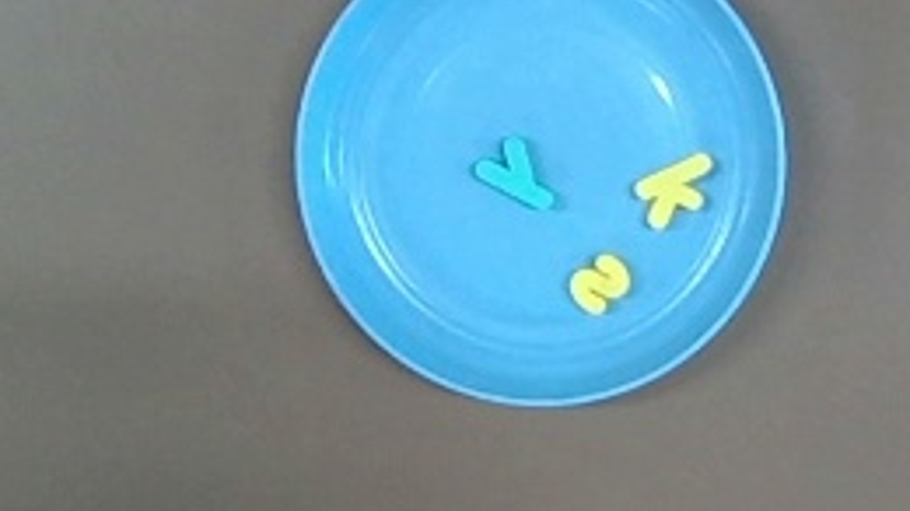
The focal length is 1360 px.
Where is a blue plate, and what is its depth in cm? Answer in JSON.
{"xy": [544, 148], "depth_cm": 56.4}
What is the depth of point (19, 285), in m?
0.584
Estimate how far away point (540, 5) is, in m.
0.553
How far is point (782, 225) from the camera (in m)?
0.573
